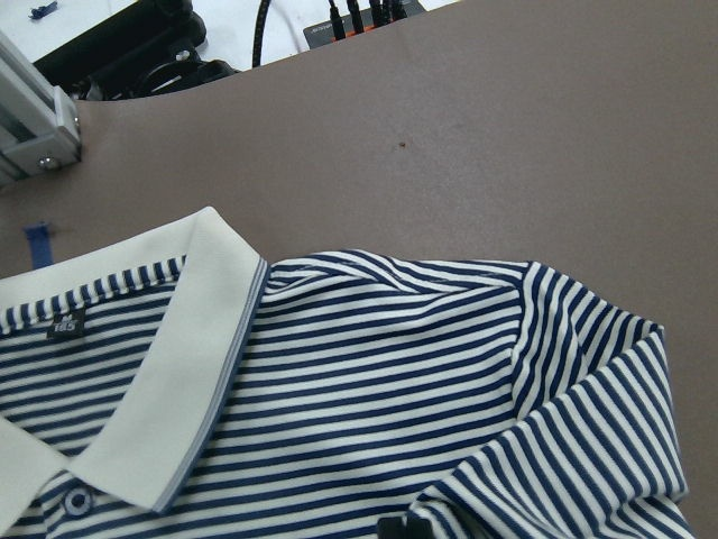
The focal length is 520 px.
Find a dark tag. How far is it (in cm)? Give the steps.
Location: (68, 326)
Edge pixels: (52, 323), (83, 323)
Apparent size = 83 − 52 = 31 px
Actual size ≈ 1.4 cm
Depth = focal length × actual size ÷ apparent size = 520 × 1.4 ÷ 31 = 23.5 cm
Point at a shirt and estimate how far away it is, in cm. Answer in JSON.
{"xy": [195, 390], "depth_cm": 21.0}
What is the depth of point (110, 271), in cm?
24.0
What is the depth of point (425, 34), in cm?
28.5
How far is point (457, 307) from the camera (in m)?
0.218
